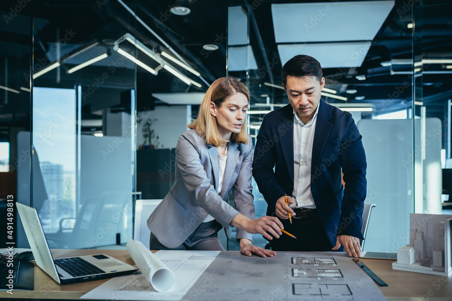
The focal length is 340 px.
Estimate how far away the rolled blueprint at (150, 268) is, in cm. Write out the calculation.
Edge pixels: (126, 243), (170, 287)
Real size ~ 20.1 cm
Apparent size = sqrt((170 - 126)**2 + (287 - 243)**2) = 62 px
Distance = focal length * real size / apparent size = 340 * 20.1 / 62 = 110.2 cm
